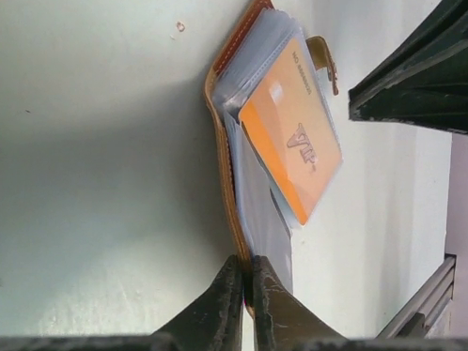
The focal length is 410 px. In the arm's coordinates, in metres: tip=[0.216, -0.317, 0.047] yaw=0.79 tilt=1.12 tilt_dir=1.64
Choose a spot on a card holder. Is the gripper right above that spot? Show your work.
Card holder: at (224, 151)
Where the gripper would land: (170, 250)
Gap right in the image ~ 0.005 m
Gap up in the image ~ 0.042 m
Image right, in the arm's axes = (cos(yaw), sin(yaw)) = (cos(0.79), sin(0.79)) = (0.704, 0.710)
Image up, in the arm's axes = (-sin(yaw), cos(yaw)) = (-0.710, 0.704)
Move = gap right * image right + gap up * image up = 0.005 * (0.704, 0.710) + 0.042 * (-0.710, 0.704) = (-0.026, 0.033) m
New position = tip + move = (0.216, -0.317) + (-0.026, 0.033) = (0.190, -0.284) m
Distance to move = sqrt((-0.026)**2 + 0.033**2) = 0.042 m
Lined up (within 0.02 m)? 0.042 >= 0.02, so no
